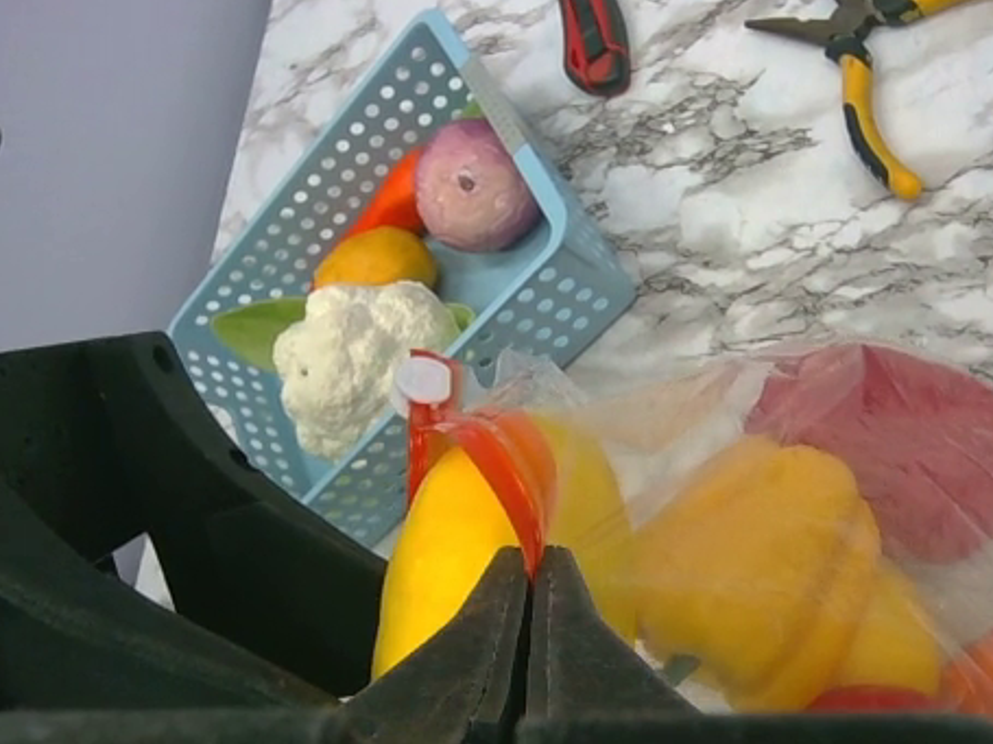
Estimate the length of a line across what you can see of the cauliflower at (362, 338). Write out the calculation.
True span ≈ 10.4 cm
Edges: (289, 415), (414, 284)
Apparent span = sqrt((414 - 289)^2 + (415 - 284)^2) = 181 px
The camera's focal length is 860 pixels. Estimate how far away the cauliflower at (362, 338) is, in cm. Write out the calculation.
Distance = focal length * true span / apparent span = 860 * 10.4 / 181 = 49.4 cm
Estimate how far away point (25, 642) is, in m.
0.144
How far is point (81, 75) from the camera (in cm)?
70.9
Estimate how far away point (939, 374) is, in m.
0.330
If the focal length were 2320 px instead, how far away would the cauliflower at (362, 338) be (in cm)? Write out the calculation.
Distance = focal length * true span / apparent span = 2320 * 10.4 / 181 = 133.3 cm
